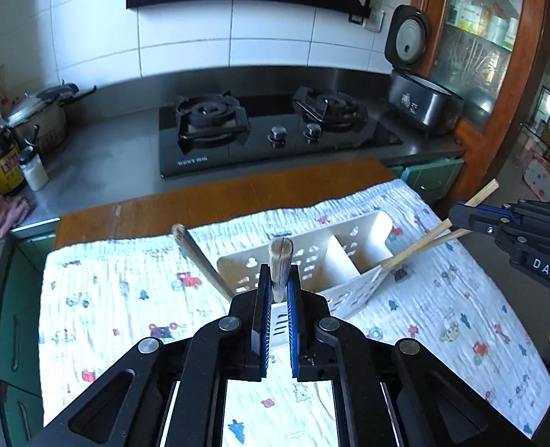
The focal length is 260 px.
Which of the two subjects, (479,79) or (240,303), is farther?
(479,79)

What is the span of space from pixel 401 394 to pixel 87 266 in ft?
1.495

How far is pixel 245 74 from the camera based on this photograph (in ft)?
2.813

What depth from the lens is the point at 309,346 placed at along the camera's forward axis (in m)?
0.080

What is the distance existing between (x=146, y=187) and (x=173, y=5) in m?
0.640

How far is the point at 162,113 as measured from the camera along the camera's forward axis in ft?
2.516

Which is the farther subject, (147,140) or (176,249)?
(147,140)

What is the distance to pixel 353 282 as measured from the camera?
8.92 inches

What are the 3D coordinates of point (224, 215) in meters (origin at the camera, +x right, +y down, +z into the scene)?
(-0.090, -0.013, 0.461)

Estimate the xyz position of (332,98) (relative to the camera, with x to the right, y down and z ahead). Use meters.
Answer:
(0.204, -0.442, 0.837)

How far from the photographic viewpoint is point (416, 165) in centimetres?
76.3

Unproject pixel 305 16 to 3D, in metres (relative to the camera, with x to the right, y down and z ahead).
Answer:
(0.112, -0.787, 0.760)

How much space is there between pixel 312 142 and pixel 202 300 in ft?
1.749

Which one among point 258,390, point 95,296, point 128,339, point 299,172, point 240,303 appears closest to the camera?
point 240,303

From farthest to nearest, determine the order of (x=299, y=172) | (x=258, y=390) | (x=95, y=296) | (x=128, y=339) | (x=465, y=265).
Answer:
(x=299, y=172), (x=465, y=265), (x=95, y=296), (x=128, y=339), (x=258, y=390)

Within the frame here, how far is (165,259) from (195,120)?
1.447ft

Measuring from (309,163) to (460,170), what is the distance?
0.790 metres

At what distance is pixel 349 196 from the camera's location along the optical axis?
0.530m

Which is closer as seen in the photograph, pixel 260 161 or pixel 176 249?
pixel 176 249

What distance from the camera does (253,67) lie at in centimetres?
84.5

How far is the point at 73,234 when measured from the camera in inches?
15.33

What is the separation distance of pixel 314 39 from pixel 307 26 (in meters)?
0.066

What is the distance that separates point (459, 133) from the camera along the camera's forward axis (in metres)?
0.876
